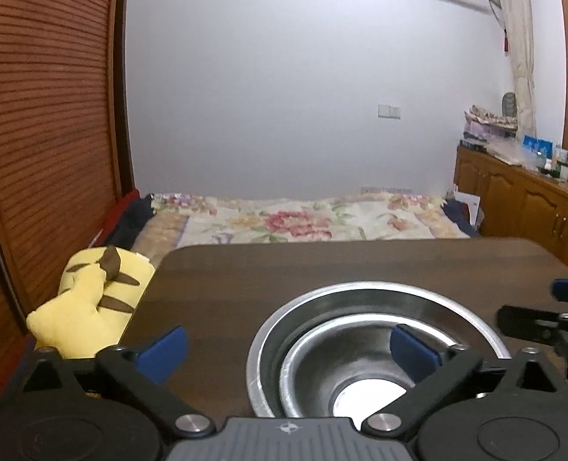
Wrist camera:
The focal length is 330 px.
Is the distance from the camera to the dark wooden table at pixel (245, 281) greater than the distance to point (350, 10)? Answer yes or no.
No
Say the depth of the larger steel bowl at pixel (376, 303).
Close to 24.5 cm.
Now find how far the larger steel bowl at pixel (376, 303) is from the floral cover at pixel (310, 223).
101.9 cm or so.
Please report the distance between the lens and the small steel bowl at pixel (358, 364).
Depth: 21.6 cm.
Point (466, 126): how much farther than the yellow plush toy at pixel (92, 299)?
Point (466, 126) is farther by 159.8 cm.
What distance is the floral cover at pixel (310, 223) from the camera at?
Around 125.9 cm.
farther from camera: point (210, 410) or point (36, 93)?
I think point (36, 93).
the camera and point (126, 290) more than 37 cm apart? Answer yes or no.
Yes
